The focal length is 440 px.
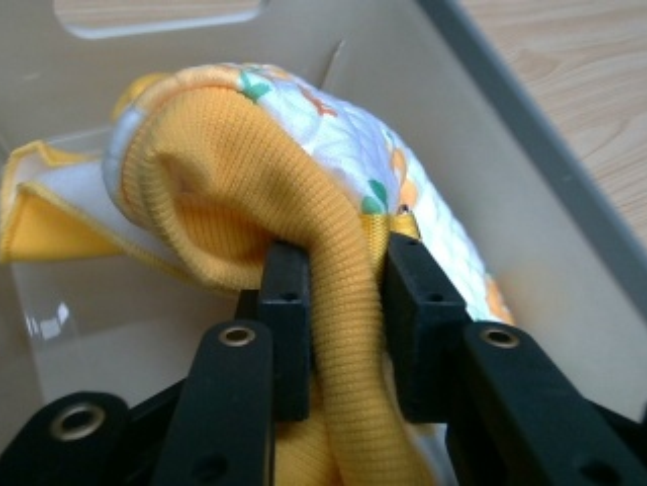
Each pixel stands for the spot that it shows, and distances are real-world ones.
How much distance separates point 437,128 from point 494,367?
0.484ft

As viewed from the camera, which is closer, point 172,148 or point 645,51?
point 172,148

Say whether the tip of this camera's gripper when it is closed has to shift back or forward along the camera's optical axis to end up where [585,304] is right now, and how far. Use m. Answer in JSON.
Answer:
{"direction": "forward", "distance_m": 0.043}

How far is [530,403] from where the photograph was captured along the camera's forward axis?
5.7 centimetres

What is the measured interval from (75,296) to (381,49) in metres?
0.170

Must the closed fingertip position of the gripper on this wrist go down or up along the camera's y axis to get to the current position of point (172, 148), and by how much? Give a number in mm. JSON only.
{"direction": "up", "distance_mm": 26}

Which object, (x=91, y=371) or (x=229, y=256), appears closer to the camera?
(x=229, y=256)

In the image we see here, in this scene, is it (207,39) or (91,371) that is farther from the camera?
(207,39)

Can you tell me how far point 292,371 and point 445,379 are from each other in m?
0.027

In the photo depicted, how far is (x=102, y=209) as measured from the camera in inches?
4.09

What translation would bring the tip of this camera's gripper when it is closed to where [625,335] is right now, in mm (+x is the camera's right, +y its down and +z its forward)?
(95, 23, 34)

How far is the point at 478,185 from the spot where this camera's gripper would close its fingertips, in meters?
0.096

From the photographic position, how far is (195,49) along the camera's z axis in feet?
0.613

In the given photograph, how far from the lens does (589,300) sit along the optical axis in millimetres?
155

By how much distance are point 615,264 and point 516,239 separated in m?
0.035

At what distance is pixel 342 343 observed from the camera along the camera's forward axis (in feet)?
0.279

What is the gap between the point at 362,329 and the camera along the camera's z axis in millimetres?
86

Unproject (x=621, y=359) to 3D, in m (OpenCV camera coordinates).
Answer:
(0.099, 0.039, 0.151)

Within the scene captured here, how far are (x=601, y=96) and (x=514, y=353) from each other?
1.106 ft

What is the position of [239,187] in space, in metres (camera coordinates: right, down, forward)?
(-0.017, -0.011, 0.089)

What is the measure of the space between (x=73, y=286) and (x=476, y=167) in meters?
0.166

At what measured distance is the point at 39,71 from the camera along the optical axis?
6.25 inches

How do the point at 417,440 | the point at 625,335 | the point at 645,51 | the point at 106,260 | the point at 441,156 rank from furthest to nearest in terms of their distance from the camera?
the point at 645,51, the point at 441,156, the point at 106,260, the point at 625,335, the point at 417,440

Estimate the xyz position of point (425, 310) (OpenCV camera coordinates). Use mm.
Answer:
(17, 11, 75)

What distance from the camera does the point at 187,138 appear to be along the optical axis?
83 millimetres

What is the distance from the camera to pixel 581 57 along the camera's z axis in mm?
344

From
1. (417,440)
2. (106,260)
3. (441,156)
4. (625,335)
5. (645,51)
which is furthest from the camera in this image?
(645,51)
